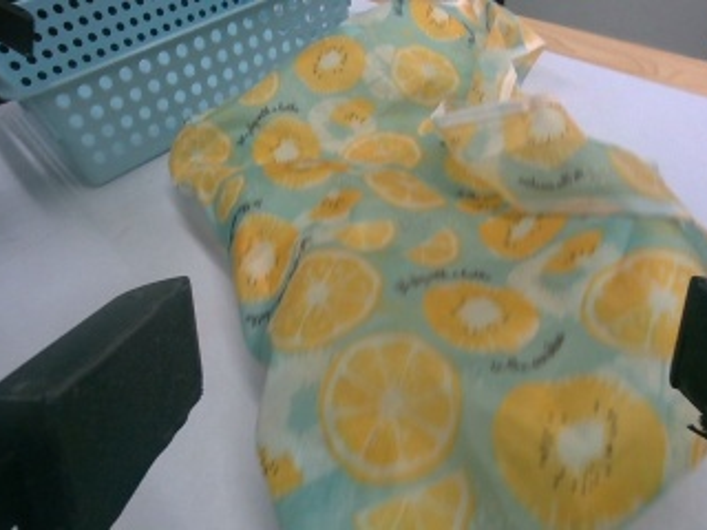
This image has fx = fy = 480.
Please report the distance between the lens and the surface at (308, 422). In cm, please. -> 16.8
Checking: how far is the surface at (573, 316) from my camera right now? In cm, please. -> 17.3
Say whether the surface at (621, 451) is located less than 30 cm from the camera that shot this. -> yes
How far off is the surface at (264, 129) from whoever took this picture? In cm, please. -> 33.3
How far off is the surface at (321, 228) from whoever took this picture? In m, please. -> 0.235
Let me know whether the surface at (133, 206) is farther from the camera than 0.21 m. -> yes
